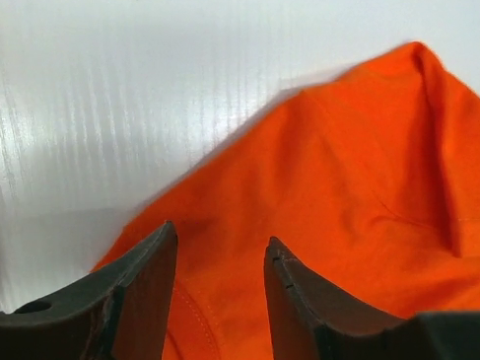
### Are the gripper and the cloth @ (394, 181) aligned to within 42 millimeters? Return a boolean.
False

### Say the depth of the cloth @ (394, 181). Measure in millimetres.
195 millimeters.

